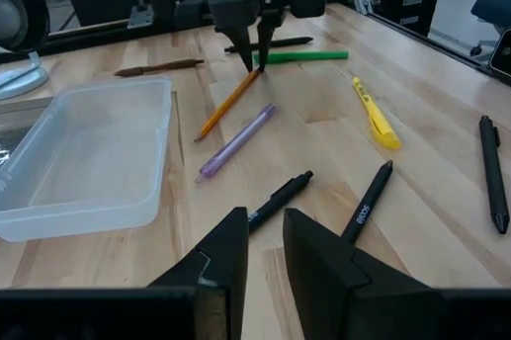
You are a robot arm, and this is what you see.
Question: To get the tool pointing straight at the green pen located at [278, 57], which way do I go and by how much?
Answer: Right 0.053 m, then up 0.043 m.

Question: How far apart are the jaw tips and the yellow marker?
Answer: Around 0.241 m.

Question: Hey, is the hand aimed at the lilac pen located at [229, 148] to within about 0.03 m? Return a boolean.
Answer: False

Question: How much more must the gripper move forward for its fingers to be level with the orange pencil?
Answer: Around 0.322 m.

